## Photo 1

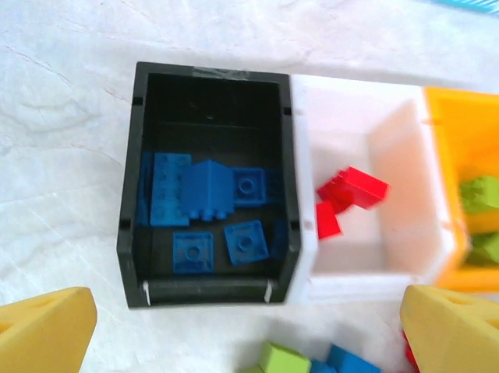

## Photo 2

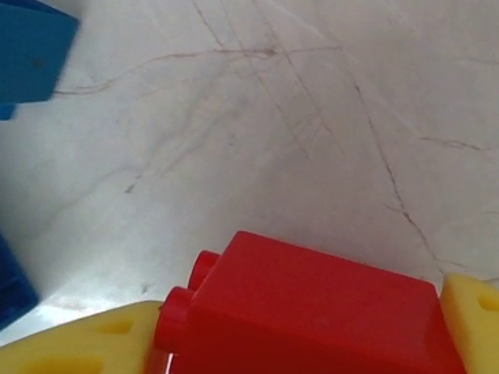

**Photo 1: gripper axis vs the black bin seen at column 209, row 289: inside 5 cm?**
no

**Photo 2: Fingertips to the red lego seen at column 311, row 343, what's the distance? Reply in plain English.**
That's about 2.6 cm.

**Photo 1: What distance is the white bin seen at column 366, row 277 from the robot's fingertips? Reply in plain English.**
It measures 18.3 cm.

